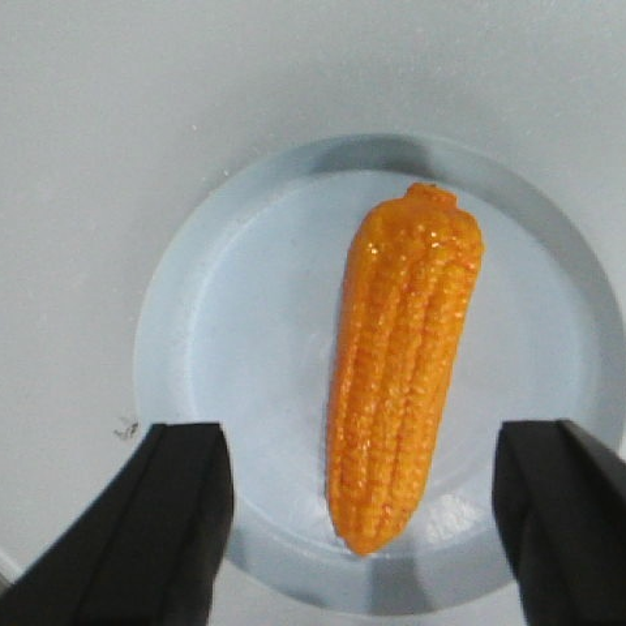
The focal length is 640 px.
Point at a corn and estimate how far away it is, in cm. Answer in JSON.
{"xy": [416, 251], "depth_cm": 20.3}
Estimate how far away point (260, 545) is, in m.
0.267
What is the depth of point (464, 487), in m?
0.255
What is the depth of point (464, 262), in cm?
20.6
